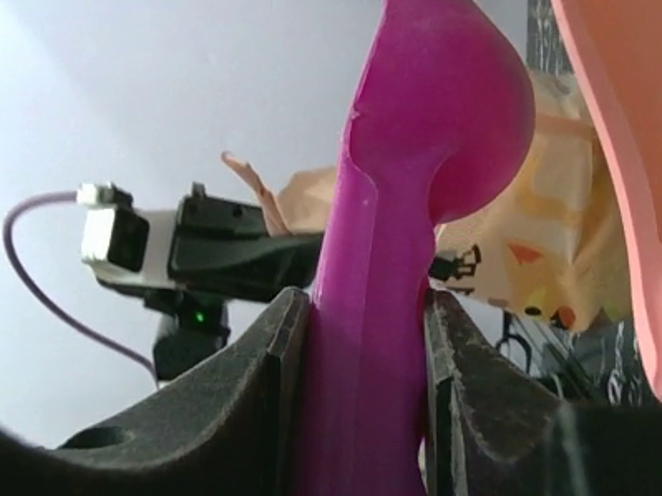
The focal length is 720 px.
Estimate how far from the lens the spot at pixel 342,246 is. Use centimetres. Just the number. 14.3
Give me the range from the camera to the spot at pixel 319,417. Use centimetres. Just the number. 11.7
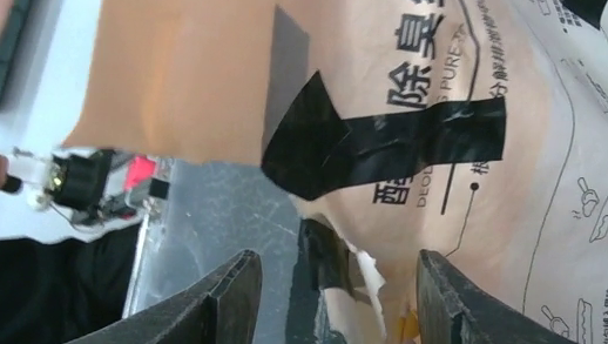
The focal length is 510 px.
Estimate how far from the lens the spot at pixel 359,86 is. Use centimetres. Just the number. 13.0
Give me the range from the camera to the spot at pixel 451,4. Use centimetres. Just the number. 13.1
